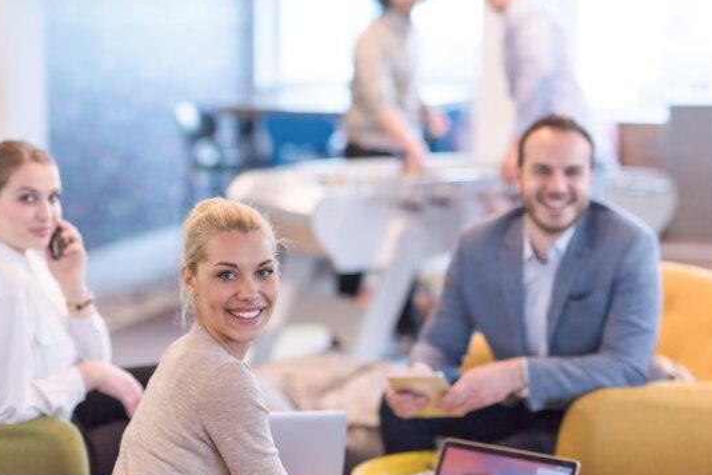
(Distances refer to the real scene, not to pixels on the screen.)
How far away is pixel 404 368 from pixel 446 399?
34cm

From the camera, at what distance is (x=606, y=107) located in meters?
9.50

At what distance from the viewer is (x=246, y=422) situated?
2311 mm

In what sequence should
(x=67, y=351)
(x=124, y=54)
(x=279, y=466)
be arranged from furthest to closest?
(x=124, y=54)
(x=67, y=351)
(x=279, y=466)

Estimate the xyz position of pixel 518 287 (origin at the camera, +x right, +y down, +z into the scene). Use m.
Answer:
(0.38, 0.12, 3.52)

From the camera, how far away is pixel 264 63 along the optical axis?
1123cm

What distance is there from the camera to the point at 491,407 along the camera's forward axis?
138 inches

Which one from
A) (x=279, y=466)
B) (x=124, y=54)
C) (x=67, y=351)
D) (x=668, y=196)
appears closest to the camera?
(x=279, y=466)

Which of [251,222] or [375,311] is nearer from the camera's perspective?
[251,222]

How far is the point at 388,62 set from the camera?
5.96 metres

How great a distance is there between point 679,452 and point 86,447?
125 centimetres

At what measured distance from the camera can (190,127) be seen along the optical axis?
8.87 m

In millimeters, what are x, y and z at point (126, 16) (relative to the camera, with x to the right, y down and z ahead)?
(-1334, -1280, 8851)

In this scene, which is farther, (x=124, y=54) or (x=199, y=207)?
(x=124, y=54)

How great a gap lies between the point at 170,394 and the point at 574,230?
55.4 inches

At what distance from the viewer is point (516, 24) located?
201 inches

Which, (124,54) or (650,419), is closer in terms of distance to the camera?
(650,419)

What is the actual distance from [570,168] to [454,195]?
2131mm

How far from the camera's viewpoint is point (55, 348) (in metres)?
3.14

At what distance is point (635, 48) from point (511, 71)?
469 cm

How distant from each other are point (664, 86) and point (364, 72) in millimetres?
4149

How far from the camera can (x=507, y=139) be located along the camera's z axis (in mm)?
6633

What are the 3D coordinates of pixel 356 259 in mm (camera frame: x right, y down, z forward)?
(2, 79, 5501)
